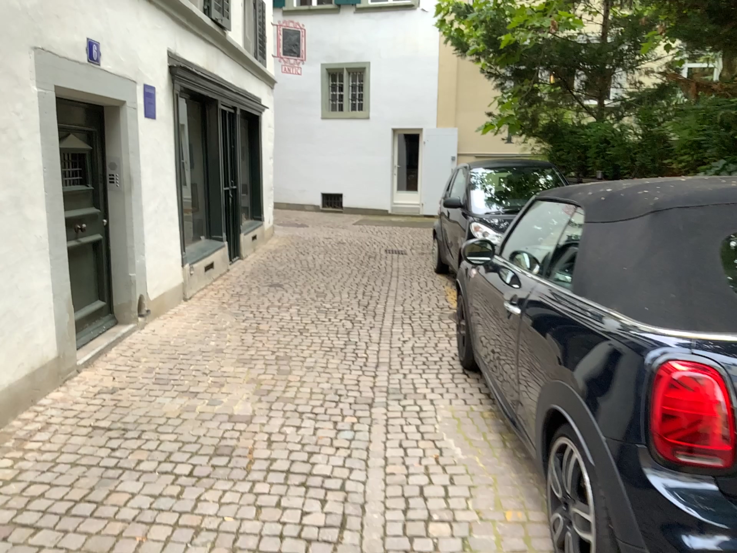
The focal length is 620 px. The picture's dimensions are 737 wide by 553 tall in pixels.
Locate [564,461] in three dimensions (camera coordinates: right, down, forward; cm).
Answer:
(75, 68, 228)

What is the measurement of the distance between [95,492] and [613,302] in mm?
2325

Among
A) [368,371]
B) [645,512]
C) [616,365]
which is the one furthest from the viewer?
[368,371]

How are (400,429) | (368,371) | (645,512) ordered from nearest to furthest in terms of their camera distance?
(645,512)
(400,429)
(368,371)

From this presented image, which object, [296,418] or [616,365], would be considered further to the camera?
[296,418]

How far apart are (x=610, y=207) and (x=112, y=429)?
280 centimetres

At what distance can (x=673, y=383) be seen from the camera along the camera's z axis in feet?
5.58

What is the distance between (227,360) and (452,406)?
1794mm

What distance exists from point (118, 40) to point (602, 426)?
4422mm

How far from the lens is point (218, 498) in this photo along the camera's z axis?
108 inches

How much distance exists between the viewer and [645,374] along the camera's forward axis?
1.77 m

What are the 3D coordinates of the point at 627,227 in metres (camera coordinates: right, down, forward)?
(0.98, -0.18, 2.27)

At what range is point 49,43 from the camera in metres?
3.66

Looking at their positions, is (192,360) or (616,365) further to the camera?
(192,360)

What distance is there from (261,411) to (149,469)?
2.89 ft

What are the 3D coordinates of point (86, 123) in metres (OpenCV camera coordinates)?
(-2.01, -1.11, 4.48)

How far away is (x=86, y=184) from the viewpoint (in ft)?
14.7

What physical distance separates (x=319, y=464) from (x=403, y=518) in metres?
0.62

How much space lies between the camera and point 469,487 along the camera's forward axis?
114 inches

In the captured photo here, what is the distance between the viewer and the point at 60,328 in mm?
3809

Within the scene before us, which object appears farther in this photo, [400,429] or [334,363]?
[334,363]

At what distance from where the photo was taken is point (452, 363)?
4820mm

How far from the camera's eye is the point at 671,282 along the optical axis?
1921mm
